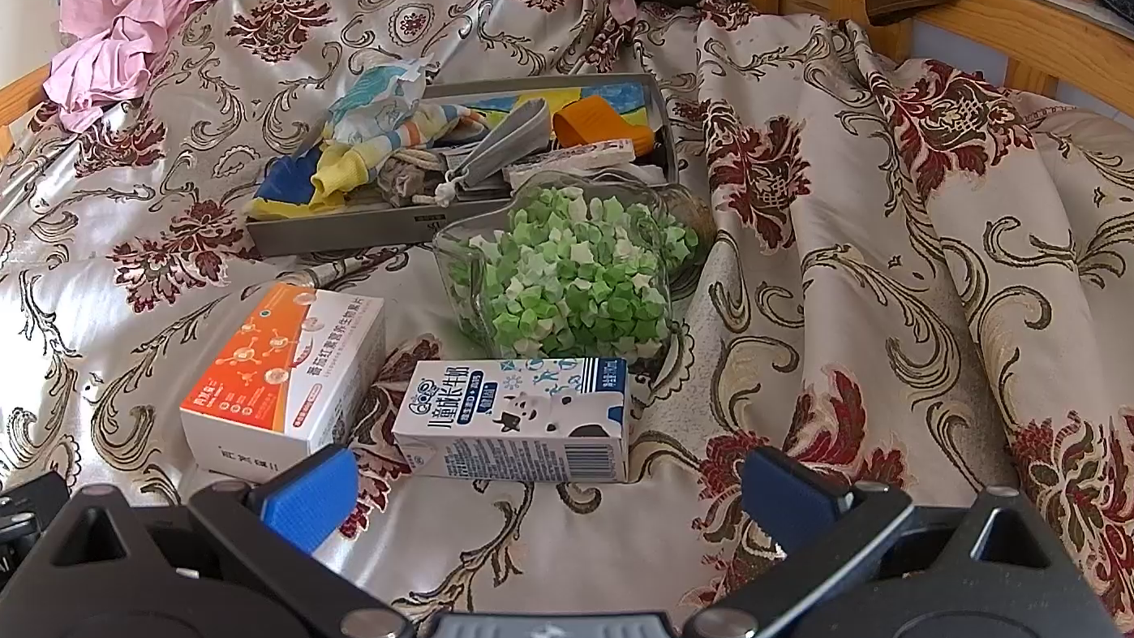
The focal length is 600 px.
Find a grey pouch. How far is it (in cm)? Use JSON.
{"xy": [499, 152], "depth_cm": 42.4}
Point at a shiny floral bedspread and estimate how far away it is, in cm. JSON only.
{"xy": [908, 261], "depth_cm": 32.5}
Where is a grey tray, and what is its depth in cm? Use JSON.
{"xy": [349, 230], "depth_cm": 45.5}
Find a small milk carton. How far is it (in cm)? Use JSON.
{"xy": [515, 420], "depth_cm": 28.0}
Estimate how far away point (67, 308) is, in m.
0.34
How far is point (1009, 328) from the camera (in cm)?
22.8
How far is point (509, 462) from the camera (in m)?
0.28
